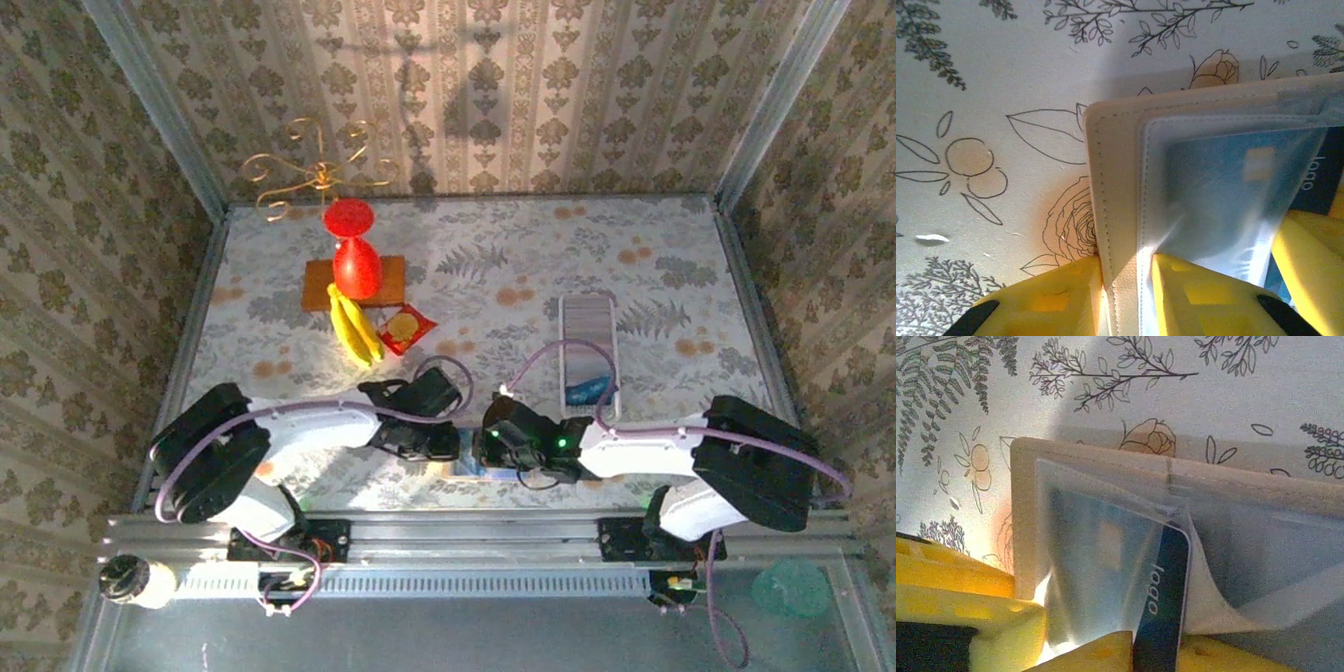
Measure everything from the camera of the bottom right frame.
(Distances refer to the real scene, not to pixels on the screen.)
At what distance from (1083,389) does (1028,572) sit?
0.062 meters

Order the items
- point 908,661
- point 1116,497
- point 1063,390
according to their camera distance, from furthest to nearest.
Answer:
point 1063,390
point 1116,497
point 908,661

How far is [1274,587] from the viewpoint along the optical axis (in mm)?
83

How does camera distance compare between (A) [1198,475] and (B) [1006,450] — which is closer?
(A) [1198,475]

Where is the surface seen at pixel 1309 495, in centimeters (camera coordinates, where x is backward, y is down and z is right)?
(-8.0, -0.2, 4.0)

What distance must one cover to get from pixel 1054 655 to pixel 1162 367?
0.307 ft

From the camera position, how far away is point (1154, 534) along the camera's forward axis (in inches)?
3.67

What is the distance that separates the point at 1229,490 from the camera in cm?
8.9

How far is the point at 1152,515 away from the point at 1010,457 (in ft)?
0.223

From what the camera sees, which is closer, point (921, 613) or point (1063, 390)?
point (921, 613)

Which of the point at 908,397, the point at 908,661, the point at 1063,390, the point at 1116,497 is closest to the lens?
the point at 908,661

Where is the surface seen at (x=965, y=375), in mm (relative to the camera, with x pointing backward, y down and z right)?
(-150, -48, -58)

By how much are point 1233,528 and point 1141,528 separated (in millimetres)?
22

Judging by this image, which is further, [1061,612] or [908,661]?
[1061,612]

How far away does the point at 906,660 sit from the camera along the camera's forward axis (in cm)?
7.9

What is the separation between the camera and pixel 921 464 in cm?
17.3

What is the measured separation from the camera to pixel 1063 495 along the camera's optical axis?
0.384ft

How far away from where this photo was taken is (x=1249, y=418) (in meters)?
0.089

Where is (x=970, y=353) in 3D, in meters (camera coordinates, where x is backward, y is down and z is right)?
(-0.148, -0.056, -0.055)

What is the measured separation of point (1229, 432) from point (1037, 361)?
7.0 centimetres

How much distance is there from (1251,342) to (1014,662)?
97 mm

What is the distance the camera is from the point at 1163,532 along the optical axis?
8.7 centimetres

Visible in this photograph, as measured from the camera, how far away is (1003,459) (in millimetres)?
141
